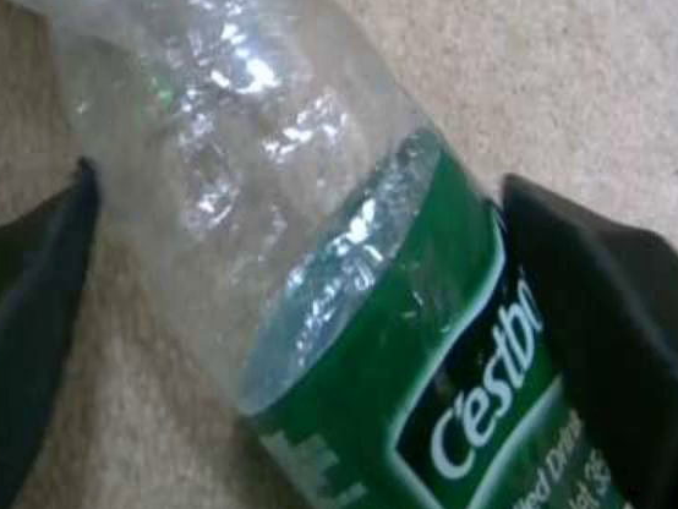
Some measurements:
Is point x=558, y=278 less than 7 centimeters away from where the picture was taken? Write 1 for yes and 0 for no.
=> 0
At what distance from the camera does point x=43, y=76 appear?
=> 14.2 centimeters
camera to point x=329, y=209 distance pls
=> 11.1 centimeters
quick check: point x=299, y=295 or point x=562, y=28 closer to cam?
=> point x=299, y=295
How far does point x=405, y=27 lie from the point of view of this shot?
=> 21.9 centimeters
